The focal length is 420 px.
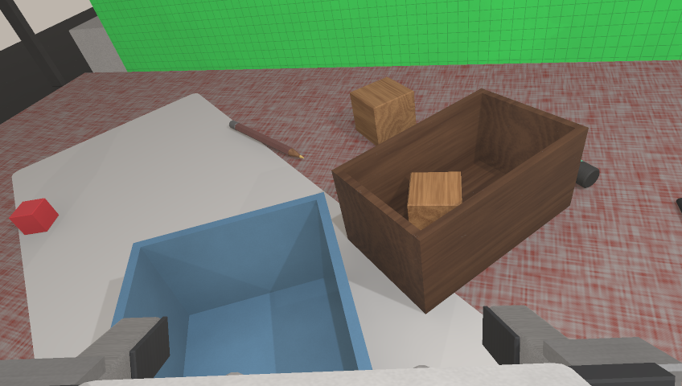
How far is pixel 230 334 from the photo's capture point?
268 millimetres

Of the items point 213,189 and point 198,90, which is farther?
point 198,90

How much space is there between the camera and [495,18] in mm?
546

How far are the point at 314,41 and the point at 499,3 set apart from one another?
0.27 meters

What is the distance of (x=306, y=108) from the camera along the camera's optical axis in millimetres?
489

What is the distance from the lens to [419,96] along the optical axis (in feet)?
1.53

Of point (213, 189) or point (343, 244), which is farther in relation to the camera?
point (213, 189)

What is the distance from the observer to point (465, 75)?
1.587ft

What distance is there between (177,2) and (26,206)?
0.44 metres

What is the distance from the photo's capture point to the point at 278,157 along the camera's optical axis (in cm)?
42.1

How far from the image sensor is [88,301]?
12.46 inches

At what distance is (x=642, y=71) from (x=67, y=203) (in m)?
0.60

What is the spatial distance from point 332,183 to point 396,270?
131 millimetres

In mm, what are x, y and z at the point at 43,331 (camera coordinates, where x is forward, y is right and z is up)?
(302, -216, -100)

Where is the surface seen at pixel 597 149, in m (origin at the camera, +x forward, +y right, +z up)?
(0.346, 0.212, 0.036)

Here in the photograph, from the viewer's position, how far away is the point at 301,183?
0.38 meters

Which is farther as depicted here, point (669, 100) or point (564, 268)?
point (669, 100)
